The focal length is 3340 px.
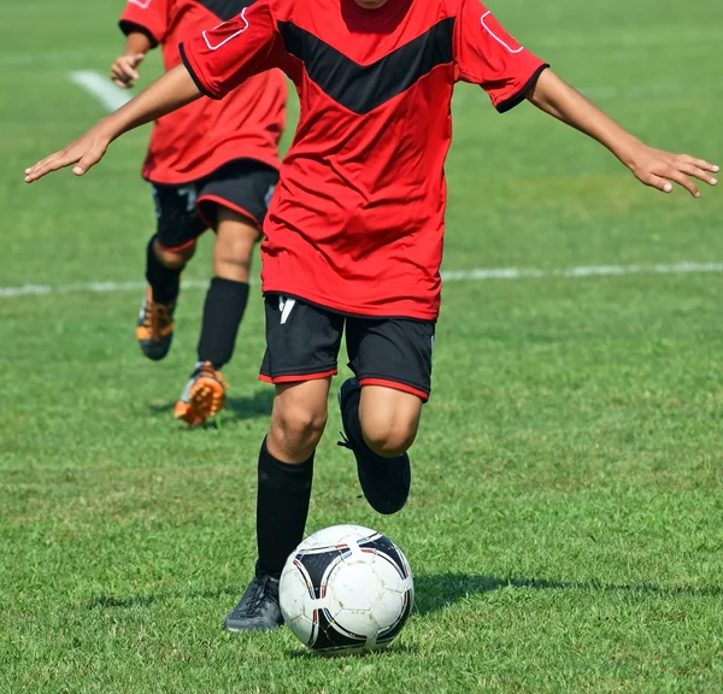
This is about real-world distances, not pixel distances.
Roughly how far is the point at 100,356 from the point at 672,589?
9629mm

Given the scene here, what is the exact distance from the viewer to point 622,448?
14234 mm

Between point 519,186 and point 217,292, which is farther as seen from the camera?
point 519,186

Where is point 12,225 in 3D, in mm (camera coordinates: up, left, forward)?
(1066, 3069, 29406)

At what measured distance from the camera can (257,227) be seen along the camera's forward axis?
1641cm

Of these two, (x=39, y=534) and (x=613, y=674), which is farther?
(x=39, y=534)

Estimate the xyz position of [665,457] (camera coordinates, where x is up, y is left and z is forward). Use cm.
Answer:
(-46, -126, 1388)

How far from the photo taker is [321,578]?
949 cm

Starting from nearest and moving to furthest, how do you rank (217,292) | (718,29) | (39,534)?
(39,534)
(217,292)
(718,29)

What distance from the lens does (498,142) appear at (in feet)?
128

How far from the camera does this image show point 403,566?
9609 millimetres

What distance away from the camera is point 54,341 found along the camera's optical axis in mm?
20375

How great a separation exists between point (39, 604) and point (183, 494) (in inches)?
111

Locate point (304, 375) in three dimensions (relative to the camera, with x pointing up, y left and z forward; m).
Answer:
(-0.09, 0.17, 10.17)

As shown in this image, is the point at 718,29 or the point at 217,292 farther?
the point at 718,29

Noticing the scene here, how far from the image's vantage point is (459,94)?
4850 centimetres

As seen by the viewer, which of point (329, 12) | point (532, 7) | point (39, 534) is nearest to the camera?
point (329, 12)

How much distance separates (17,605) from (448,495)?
2.82m

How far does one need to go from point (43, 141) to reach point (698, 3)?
41.3 m

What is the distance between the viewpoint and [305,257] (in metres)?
10.4

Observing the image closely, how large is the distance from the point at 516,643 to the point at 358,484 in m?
4.27

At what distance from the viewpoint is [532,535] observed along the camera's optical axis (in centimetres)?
1177

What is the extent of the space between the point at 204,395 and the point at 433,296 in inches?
207
